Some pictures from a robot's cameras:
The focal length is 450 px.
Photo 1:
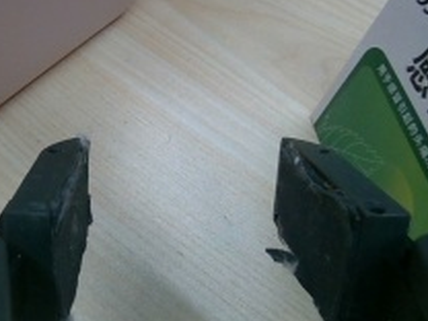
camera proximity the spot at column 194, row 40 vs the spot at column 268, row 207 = The spot at column 268, row 207
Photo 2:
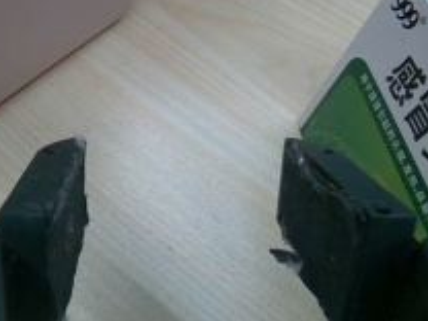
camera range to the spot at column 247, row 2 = 22.2 cm
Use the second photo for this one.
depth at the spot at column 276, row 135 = 18.4 cm
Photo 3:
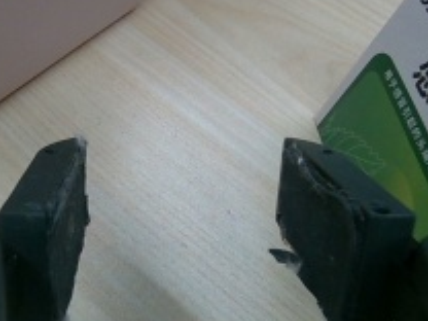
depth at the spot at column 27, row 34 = 14.1 cm
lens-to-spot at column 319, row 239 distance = 8.9 cm
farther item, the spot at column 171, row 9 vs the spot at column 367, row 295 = The spot at column 171, row 9
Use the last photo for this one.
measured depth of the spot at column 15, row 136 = 14.9 cm
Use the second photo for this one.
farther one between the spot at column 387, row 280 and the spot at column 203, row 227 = The spot at column 203, row 227
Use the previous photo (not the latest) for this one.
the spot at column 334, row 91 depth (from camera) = 16.2 cm
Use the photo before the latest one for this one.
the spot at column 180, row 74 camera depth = 18.8 cm
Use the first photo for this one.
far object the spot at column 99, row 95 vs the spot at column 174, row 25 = The spot at column 174, row 25
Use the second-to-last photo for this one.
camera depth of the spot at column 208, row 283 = 14.6 cm
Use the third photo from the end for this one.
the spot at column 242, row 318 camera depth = 13.7 cm
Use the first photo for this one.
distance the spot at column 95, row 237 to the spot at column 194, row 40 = 9.6 cm
